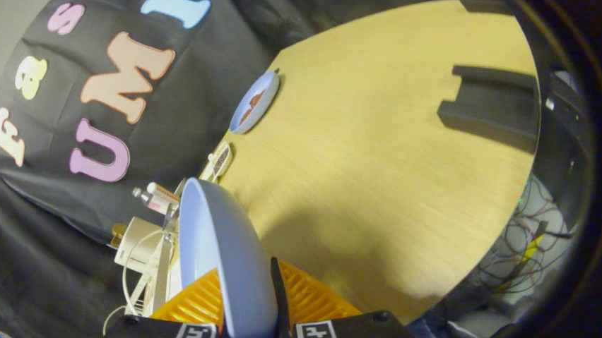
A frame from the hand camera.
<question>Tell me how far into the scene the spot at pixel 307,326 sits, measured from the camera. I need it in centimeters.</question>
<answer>6.6 cm</answer>
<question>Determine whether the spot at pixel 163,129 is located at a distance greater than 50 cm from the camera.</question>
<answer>yes</answer>
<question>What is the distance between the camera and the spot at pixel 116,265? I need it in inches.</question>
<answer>29.6 in</answer>
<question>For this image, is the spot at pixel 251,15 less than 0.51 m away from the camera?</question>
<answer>no</answer>
